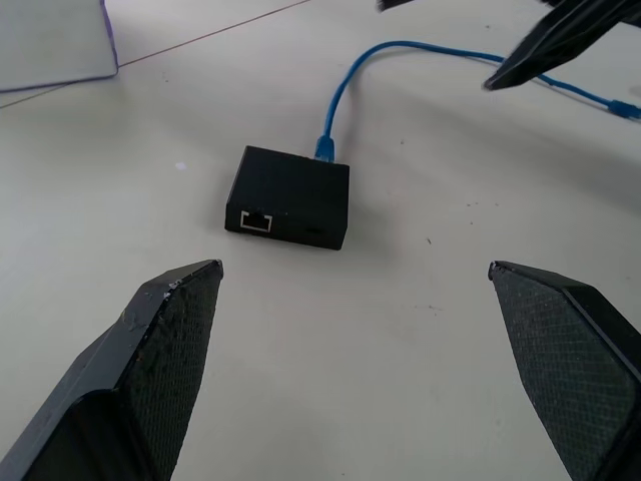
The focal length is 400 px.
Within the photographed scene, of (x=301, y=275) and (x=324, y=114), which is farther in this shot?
(x=324, y=114)

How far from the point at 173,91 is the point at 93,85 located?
0.161 ft

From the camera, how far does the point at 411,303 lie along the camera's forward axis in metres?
0.18

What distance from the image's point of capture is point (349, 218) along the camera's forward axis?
207 mm

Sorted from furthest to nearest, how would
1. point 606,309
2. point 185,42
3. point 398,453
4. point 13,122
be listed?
point 185,42 → point 13,122 → point 398,453 → point 606,309

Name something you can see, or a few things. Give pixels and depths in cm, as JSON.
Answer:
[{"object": "box", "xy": [288, 196], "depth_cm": 18.4}]

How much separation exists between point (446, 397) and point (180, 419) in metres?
0.10

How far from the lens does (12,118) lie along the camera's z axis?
21.5cm

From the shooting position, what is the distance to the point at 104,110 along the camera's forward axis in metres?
0.23

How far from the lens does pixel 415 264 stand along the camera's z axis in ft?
0.63

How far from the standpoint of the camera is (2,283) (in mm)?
148

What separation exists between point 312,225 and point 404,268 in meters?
0.05

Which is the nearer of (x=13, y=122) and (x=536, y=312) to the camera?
(x=536, y=312)

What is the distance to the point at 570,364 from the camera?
7.1cm

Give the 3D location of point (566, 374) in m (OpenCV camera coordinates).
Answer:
(0.045, 0.024, 0.071)

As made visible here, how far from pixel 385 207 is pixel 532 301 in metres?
0.14

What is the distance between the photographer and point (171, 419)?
7.0 cm

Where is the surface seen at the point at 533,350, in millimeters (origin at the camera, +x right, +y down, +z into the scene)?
(45, 23, 83)
